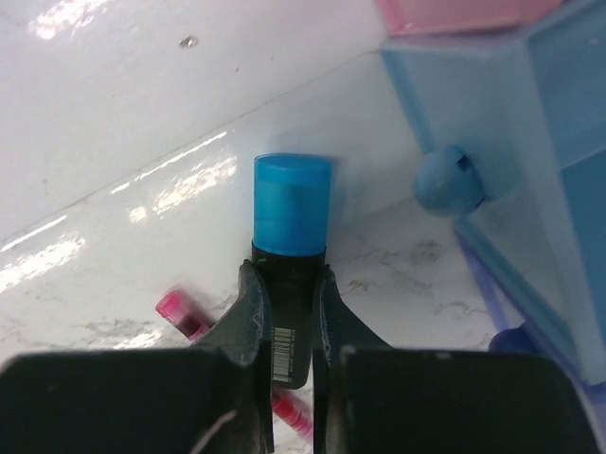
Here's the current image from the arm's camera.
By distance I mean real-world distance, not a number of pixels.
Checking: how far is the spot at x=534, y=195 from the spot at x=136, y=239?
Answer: 13.4 centimeters
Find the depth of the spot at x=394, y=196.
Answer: 14.0 centimeters
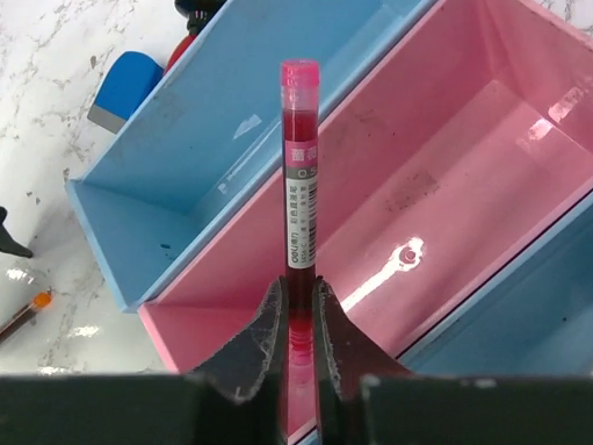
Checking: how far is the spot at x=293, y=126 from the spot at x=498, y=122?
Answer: 13.3 centimeters
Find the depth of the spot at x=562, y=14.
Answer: 19.2 centimeters
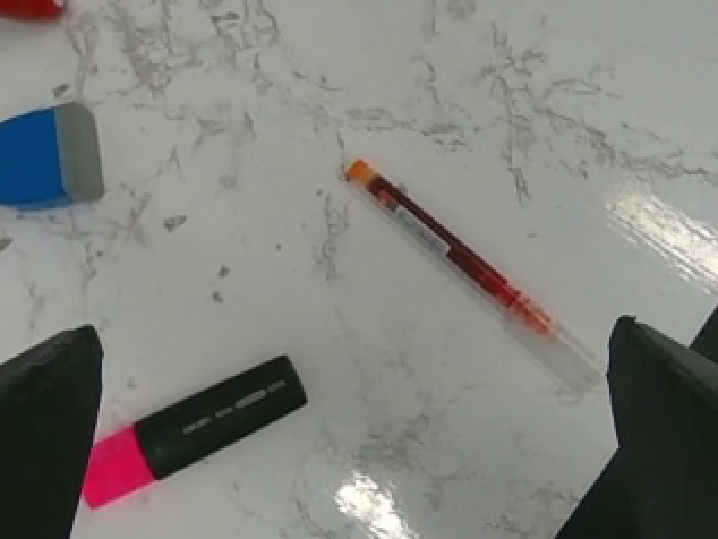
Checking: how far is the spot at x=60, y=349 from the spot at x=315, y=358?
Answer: 26.4 centimeters
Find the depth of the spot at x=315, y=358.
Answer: 39.5 centimeters
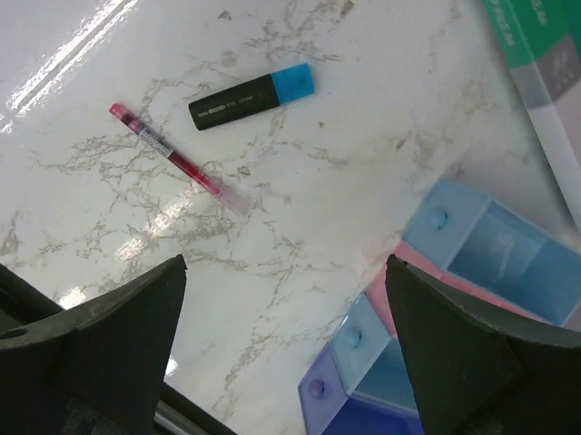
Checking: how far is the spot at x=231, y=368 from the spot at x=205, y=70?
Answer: 31.5 centimeters
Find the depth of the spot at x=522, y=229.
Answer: 36.2 centimeters
